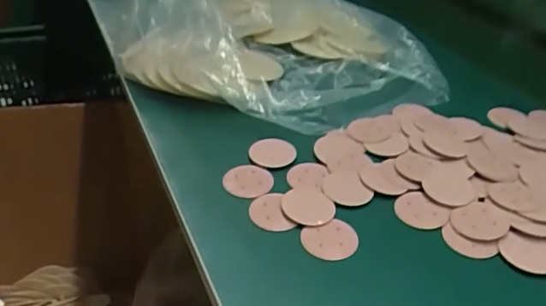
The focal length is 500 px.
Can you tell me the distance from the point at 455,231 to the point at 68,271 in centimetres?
79.2

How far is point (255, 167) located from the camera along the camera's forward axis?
44.3 centimetres

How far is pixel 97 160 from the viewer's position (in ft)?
2.606

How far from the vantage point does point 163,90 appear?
526 mm

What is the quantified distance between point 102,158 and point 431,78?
0.508 m

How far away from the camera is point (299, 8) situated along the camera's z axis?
603 mm

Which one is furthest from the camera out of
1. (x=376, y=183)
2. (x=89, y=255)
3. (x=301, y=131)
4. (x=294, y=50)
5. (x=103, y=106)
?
(x=89, y=255)

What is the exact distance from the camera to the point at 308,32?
63.5 cm

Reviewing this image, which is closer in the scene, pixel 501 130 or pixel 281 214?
pixel 281 214

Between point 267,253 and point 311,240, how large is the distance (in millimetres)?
35

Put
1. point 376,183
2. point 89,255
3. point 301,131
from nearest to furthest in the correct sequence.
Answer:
point 376,183, point 301,131, point 89,255

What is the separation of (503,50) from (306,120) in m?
0.774

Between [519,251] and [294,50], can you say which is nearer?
[519,251]

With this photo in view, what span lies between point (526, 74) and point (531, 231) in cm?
90.2

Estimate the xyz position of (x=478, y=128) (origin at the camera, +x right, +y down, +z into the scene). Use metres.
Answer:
(0.208, -0.025, 0.504)

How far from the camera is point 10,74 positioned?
1442mm

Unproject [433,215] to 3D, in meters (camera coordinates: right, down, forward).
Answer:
(0.130, 0.051, 0.406)

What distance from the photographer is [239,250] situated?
0.386m

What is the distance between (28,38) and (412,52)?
1.176 meters

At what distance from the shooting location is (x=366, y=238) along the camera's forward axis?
38.2 cm

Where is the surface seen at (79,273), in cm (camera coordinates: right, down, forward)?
(-37.2, 23.1, 95.9)

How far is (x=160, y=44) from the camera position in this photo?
0.529 metres

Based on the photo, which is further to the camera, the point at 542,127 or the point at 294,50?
the point at 294,50
